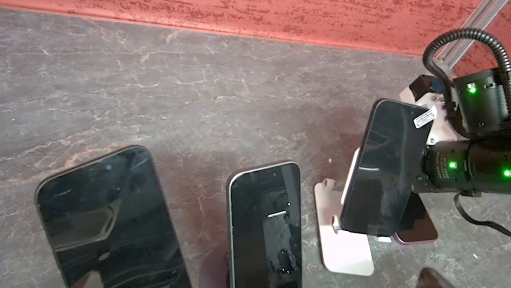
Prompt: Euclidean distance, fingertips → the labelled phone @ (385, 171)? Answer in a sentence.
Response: The Euclidean distance from the gripper fingertips to the labelled phone @ (385, 171) is 285 mm.

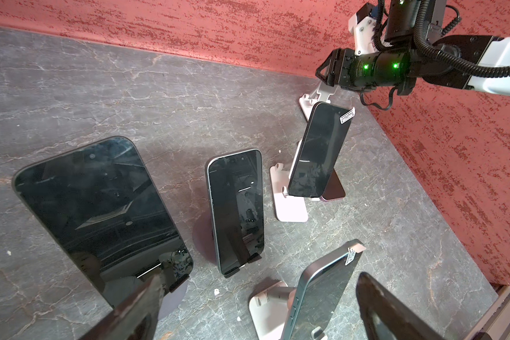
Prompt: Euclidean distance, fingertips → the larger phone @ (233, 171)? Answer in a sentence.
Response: The Euclidean distance from the gripper fingertips to the larger phone @ (233, 171) is 134 mm.

